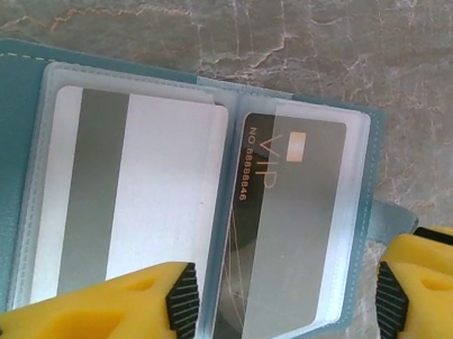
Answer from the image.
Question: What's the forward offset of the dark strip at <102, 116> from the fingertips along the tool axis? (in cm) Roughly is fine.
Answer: 4

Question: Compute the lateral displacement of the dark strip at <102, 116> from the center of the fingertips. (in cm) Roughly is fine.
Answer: 5 to the left

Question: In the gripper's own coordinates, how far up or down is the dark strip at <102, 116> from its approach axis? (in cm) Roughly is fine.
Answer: 2 up

